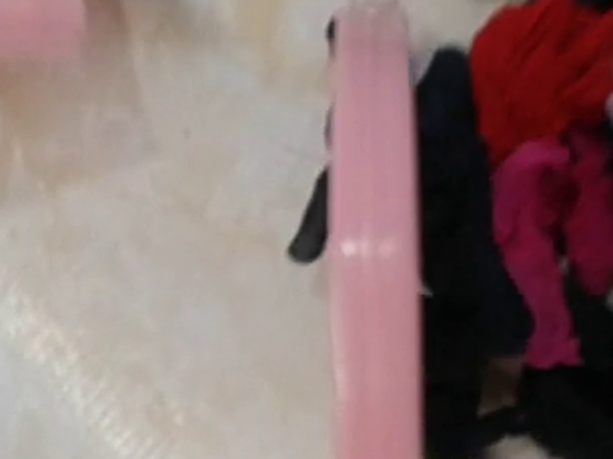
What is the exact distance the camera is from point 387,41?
13.1cm

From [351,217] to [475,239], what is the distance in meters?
0.14

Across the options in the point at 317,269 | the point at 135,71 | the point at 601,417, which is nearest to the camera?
the point at 601,417

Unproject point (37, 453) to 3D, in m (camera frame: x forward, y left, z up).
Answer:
(0.307, 0.083, -0.069)

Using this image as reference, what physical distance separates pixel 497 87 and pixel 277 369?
10.2 centimetres

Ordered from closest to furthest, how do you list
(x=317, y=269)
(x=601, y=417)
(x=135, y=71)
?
(x=601, y=417), (x=317, y=269), (x=135, y=71)

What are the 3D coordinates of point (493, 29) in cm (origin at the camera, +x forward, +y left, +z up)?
(25.4, -4.8, 5.1)

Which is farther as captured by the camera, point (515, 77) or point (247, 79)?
point (247, 79)

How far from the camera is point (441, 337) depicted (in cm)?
25.1

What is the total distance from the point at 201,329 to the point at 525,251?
101mm

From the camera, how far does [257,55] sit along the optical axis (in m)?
0.31

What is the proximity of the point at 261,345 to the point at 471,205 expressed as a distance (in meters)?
0.08

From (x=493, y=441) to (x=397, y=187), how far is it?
0.16 meters

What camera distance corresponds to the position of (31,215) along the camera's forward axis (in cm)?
31.9

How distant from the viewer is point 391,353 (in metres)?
0.11

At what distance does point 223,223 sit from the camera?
0.30 m

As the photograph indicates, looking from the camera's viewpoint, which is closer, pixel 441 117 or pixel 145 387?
pixel 441 117

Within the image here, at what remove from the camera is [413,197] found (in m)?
0.11

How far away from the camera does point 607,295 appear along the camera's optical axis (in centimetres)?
26.2

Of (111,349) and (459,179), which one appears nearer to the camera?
(459,179)

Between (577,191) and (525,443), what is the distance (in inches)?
2.79

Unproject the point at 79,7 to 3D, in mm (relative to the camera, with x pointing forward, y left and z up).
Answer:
(283, 65, 63)

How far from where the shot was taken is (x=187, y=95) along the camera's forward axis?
12.23 inches
